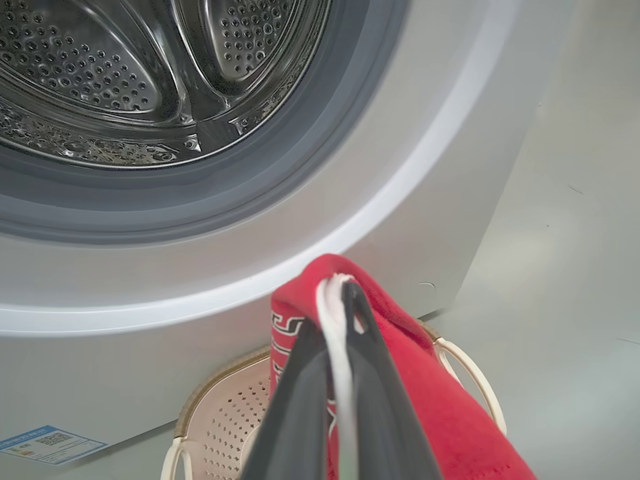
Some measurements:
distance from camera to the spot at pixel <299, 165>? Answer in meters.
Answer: 0.252 m
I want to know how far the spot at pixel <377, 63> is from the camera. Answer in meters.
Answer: 0.209 m
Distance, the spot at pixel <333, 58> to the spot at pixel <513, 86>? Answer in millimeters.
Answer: 133 mm
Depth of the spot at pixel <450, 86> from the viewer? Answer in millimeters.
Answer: 232 mm
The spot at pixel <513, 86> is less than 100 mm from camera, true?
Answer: no
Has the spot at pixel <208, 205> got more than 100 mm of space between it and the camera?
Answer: yes
